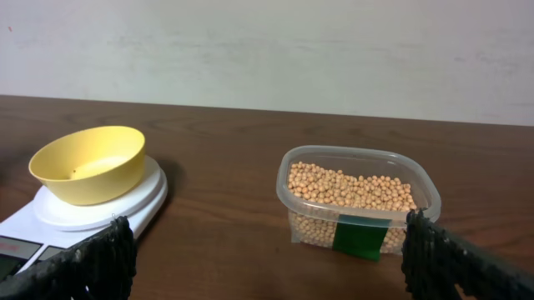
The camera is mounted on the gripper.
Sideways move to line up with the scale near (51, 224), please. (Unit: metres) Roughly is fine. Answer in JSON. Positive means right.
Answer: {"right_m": -0.23}
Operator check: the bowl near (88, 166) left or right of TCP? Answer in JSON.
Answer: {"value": "left"}
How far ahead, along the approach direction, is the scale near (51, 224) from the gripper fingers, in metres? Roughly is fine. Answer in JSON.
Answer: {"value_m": 0.15}
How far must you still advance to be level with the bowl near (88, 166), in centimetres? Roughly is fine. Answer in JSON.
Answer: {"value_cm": 23}
